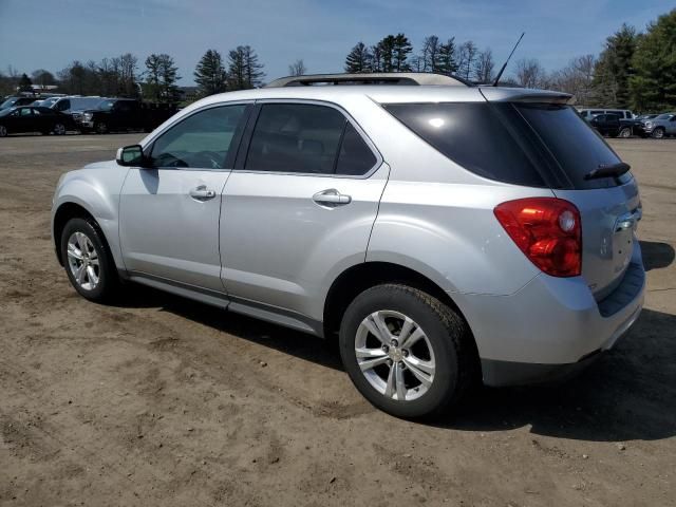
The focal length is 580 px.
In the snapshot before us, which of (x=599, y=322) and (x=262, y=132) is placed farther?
(x=262, y=132)

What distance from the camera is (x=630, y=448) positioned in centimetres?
297

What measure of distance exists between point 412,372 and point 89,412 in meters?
1.82

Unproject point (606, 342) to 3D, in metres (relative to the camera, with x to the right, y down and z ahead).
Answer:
(1.36, 0.45, 2.93)

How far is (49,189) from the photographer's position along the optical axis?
11.2m

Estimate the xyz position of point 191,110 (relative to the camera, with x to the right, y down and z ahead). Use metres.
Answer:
(-1.08, -1.05, 4.25)

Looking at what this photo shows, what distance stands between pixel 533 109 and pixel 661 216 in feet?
23.9

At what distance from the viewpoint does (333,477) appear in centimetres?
272

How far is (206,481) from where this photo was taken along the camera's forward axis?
106 inches

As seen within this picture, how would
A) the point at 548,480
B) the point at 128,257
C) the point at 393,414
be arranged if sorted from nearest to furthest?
the point at 548,480, the point at 393,414, the point at 128,257

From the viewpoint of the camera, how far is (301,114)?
3.60 meters

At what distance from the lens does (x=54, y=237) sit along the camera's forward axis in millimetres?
5215

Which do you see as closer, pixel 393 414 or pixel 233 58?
pixel 393 414

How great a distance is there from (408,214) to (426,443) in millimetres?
1184

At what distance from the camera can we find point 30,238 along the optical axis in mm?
7379

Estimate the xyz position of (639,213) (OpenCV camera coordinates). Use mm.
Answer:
(1845, -242, 3539)

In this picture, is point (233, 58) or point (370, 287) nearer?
point (370, 287)

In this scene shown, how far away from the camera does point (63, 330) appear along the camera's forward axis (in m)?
4.41

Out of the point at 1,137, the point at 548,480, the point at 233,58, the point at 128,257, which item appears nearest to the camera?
the point at 548,480

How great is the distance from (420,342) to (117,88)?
82.9 metres

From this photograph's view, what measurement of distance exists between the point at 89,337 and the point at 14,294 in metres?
1.43

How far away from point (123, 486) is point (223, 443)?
0.52m

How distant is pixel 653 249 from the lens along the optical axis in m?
6.88
